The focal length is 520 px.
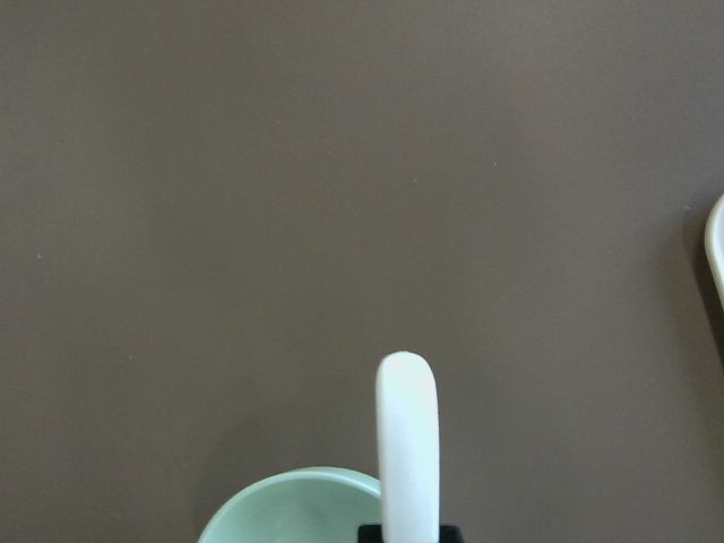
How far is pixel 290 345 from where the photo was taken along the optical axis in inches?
11.88

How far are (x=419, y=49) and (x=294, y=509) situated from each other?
10.16 inches

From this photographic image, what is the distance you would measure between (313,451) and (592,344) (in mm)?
161

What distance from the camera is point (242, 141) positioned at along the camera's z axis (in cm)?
31.3

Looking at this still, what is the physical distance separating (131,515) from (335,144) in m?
0.256

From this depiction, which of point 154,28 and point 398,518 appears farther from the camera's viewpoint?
point 154,28

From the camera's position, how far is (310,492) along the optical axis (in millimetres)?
263

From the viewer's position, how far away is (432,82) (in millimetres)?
290

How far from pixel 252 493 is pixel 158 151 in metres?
0.210

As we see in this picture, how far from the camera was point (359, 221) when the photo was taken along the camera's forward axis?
0.970ft

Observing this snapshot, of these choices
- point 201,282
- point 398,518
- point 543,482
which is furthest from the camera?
point 201,282

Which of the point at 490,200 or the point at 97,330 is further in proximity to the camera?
the point at 97,330

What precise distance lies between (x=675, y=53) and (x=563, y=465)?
0.216m

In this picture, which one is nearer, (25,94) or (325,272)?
(325,272)

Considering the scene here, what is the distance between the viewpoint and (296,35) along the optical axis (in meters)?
0.309

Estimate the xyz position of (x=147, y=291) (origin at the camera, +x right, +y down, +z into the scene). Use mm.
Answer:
(-133, 13, 323)

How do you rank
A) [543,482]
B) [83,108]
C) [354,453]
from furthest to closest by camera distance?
[83,108] → [354,453] → [543,482]

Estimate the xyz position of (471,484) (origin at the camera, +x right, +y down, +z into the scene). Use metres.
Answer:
(0.057, 0.114, 0.276)

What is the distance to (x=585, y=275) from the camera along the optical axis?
26.8cm

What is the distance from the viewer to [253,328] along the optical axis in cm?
30.7

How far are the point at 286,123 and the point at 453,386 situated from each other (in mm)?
177

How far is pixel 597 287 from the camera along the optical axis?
267 mm

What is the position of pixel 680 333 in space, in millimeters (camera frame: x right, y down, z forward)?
(156, 31, 258)
